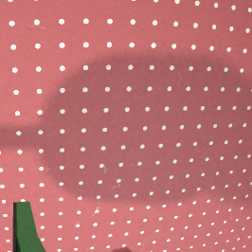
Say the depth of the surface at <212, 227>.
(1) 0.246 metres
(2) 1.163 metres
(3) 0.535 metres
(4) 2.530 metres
(1) 0.246 metres
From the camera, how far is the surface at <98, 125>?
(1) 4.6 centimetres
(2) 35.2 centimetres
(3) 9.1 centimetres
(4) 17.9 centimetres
(4) 17.9 centimetres
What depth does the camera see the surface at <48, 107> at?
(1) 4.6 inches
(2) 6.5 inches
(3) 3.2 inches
(2) 6.5 inches
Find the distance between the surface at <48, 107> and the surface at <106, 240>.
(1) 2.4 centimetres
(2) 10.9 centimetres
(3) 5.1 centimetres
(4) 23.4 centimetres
(2) 10.9 centimetres
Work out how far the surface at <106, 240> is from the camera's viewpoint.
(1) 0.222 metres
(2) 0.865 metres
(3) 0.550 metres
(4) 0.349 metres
(1) 0.222 metres
